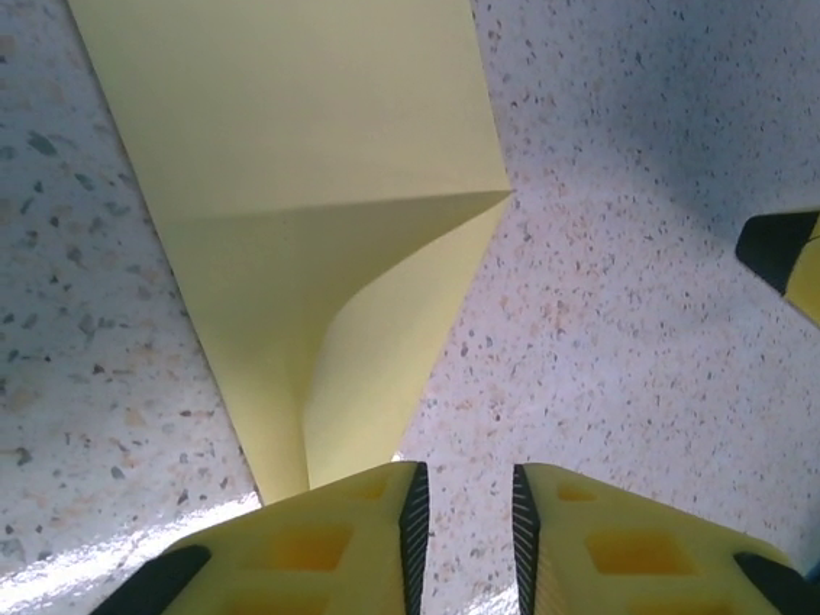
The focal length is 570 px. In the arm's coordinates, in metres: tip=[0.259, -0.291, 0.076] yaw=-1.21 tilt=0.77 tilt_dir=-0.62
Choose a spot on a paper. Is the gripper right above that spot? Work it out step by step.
Paper: pixel (291, 79)
Where the gripper would land: (311, 399)
Offset right in the picture ~ -0.004 m
Offset up in the picture ~ 0.080 m
Picture right, in the arm's axes = (cos(yaw), sin(yaw)) = (cos(-1.21), sin(-1.21)) = (0.353, -0.936)
Picture up, in the arm's axes = (-sin(yaw), cos(yaw)) = (0.936, 0.353)
Move = offset right * picture right + offset up * picture up = -0.004 * (0.353, -0.936) + 0.080 * (0.936, 0.353) = (0.073, 0.032) m
Goal = tip + move = (0.259, -0.291) + (0.073, 0.032) = (0.332, -0.259) m
Distance to move = sqrt(0.073**2 + 0.032**2) = 0.080 m
Lined up (within 0.02 m)? 0.080 >= 0.02, so no
